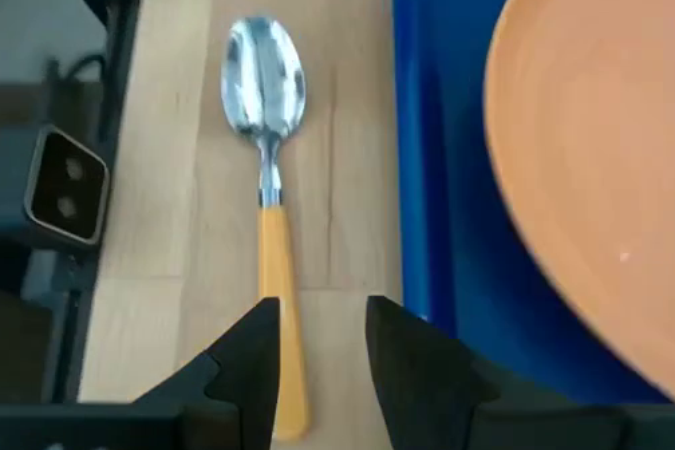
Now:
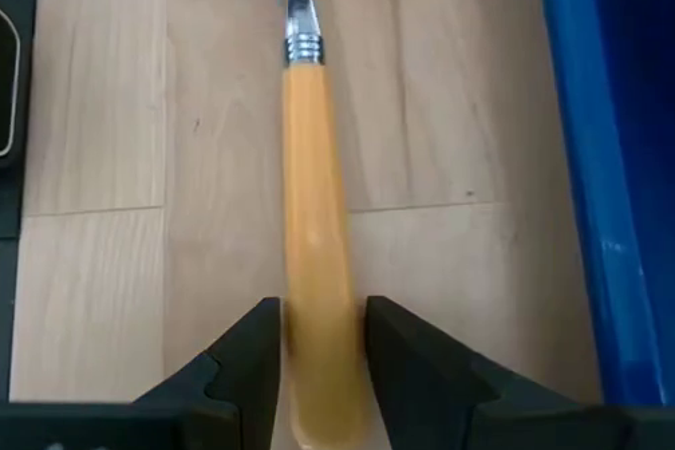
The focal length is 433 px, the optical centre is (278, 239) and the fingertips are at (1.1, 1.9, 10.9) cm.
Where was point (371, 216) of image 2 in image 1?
[308, 292]
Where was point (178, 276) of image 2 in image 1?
[187, 322]
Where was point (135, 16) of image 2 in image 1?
[176, 163]
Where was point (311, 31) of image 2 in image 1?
[275, 186]
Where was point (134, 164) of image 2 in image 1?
[167, 250]
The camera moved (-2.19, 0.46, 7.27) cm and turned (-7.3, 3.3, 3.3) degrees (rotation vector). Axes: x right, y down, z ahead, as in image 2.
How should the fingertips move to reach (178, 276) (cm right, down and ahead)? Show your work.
In image 1: (187, 322)
Lens distortion: small
With the camera's turn undone = (187, 322) rotated by (7.3, -3.3, -3.3) degrees = (166, 272)
Parallax in x = 166 − 178 = -12 px
Pixels from centre = 166 − 278 = -112 px
Depth = (focal length × move right − pixels from centre × move ahead) / parallax = (433 × (-2.19) − (-112) × 7.27) / (-12) = (-948.27 − (-814.24)) / (-12) = -134.03 / (-12) = 11.2 cm
Right of the camera = (x − centre x) × depth / focal length = (178 − 278) × 11.2 / 433 = -2.6 cm
Down from the camera = (y − centre y) × depth / focal length = (276 − 239) × 11.2 / 433 = 1.0 cm
Offset = (right, down, depth) − fingertips = (-2.6, 1.0, 11.2) − (1.1, 1.9, 10.9) = (-3.7, -0.9, 0.3) cm
Between the fingers? maybe
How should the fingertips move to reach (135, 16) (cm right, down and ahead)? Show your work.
In image 1: (176, 163)
Lens distortion: small
With the camera's turn undone = (176, 163) rotated by (7.3, -3.3, -3.3) degrees = (140, 110)
Parallax in y = 110 − 16 = 94 px
Pixels from centre = 110 − 239 = -129 px
Depth = (focal length × move down − pixels from centre × move ahead) / parallax = (433 × 0.46 − (-129) × 7.27) / 94 = (199.18 − (-937.83)) / 94 = 1137.01 / 94 = 12.1 cm
Right of the camera = (x − centre x) × depth / focal length = (135 − 278) × 12.1 / 433 = -4.0 cm
Down from the camera = (y − centre y) × depth / focal length = (16 − 239) × 12.1 / 433 = -6.2 cm
Offset = (right, down, depth) − fingertips = (-4.0, -6.2, 12.1) − (1.1, 1.9, 10.9) = (-5.1, -8.1, 1.2) cm
Between the fingers? no
